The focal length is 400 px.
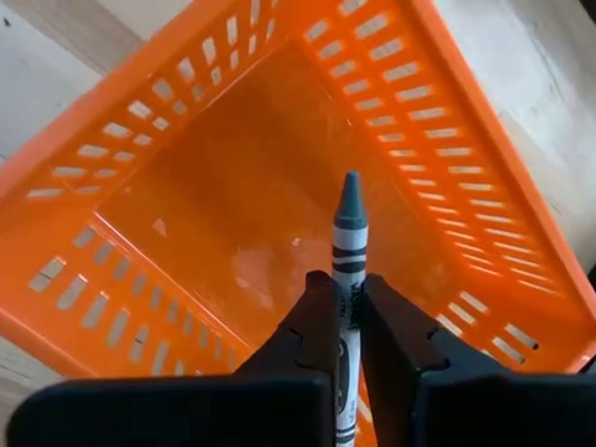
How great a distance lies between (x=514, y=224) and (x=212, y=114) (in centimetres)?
10.3

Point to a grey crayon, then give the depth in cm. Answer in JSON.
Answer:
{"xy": [348, 236], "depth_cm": 9.4}

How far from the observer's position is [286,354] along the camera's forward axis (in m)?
0.064

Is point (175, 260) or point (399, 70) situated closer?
point (399, 70)

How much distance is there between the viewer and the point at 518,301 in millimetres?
153

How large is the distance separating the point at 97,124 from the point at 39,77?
0.201 feet

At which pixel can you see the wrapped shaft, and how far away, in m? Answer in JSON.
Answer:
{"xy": [344, 288], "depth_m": 0.095}

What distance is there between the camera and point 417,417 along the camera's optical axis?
2.35 inches

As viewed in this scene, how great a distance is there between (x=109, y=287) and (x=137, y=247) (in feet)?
0.080

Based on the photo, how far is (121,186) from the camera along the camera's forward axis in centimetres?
13.1

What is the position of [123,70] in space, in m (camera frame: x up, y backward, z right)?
(0.029, -0.076, -0.033)

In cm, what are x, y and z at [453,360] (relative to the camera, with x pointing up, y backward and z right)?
(-2.1, -6.2, 2.4)

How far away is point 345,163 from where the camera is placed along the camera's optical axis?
0.490 feet

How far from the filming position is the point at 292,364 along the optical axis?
0.200 ft

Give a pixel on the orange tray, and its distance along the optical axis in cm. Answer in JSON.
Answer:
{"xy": [148, 186], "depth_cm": 13.4}

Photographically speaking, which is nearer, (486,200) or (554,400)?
(554,400)

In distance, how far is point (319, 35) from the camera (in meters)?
0.123

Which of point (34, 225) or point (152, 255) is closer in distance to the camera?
point (34, 225)

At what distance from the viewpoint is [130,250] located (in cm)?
13.7

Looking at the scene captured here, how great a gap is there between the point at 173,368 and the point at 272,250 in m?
0.054
